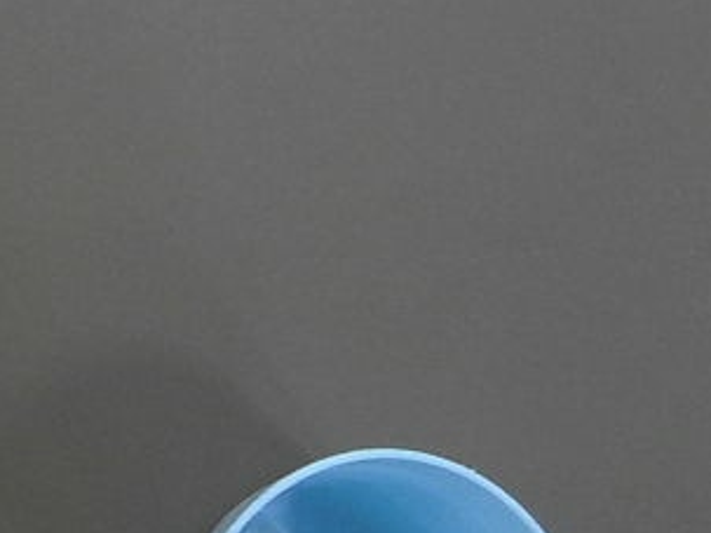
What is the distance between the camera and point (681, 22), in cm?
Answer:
Depth: 33.6 cm.
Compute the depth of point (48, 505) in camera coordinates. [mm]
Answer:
Roughly 270 mm from the viewpoint.
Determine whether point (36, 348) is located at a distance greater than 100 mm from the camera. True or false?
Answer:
True
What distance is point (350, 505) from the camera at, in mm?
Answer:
It's 276 mm away.
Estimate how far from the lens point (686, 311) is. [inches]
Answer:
About 12.7 in from the camera.
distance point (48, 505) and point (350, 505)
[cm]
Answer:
The distance is about 7.5 cm.
